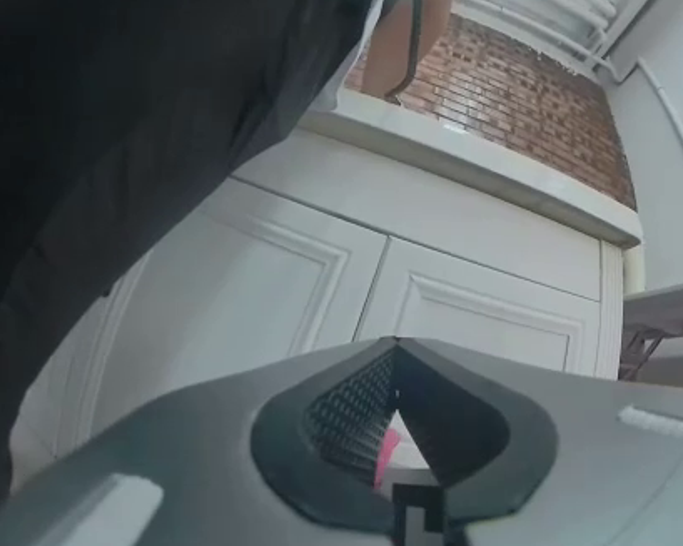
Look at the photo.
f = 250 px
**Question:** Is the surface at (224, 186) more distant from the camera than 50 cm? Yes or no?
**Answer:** No

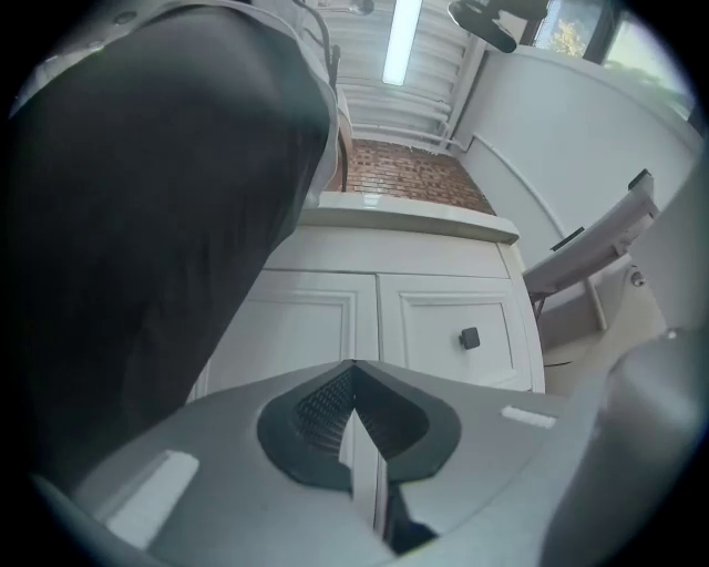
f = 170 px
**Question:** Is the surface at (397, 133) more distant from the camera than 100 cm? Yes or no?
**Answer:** Yes

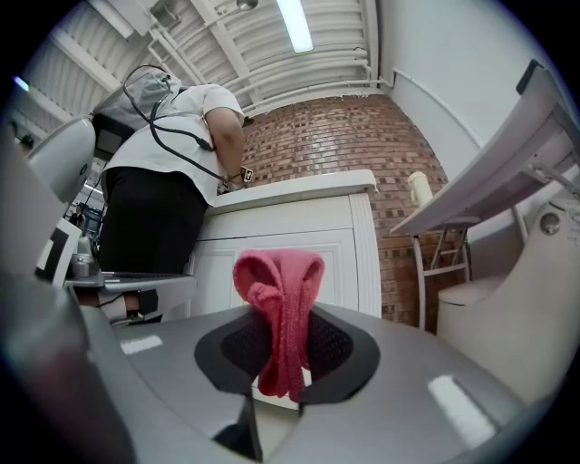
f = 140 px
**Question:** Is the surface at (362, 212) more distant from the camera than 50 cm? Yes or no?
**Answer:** No

